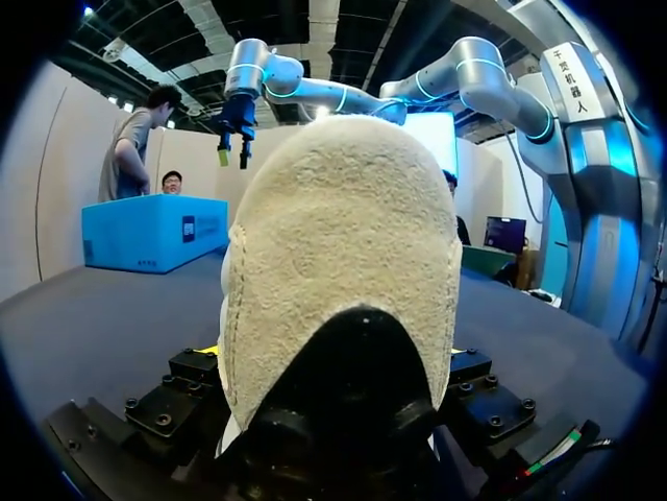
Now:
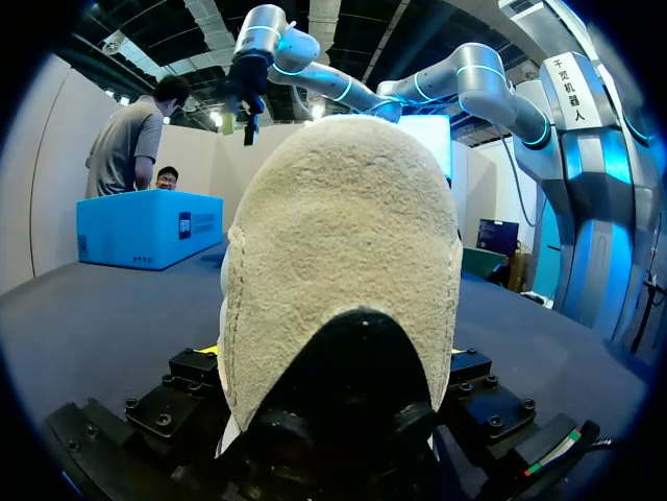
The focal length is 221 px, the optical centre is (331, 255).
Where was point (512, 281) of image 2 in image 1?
[520, 279]
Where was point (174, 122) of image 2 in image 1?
[179, 126]
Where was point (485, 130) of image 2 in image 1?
[490, 127]
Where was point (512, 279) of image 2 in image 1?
[520, 276]
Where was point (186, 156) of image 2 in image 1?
[190, 159]
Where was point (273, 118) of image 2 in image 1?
[278, 120]
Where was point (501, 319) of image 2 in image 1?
[507, 319]
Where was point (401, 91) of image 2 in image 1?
[404, 91]
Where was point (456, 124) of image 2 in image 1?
[461, 121]
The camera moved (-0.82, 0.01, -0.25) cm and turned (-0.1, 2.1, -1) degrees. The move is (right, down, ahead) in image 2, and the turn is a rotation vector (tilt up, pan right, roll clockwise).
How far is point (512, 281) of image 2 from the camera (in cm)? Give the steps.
In image 1: (520, 279)
Lens distortion: too large to triangulate
Depth by eye ~ 193.0 cm
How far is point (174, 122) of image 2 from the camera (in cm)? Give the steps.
In image 1: (179, 126)
Lens distortion: too large to triangulate
Depth by eye ~ 358.7 cm
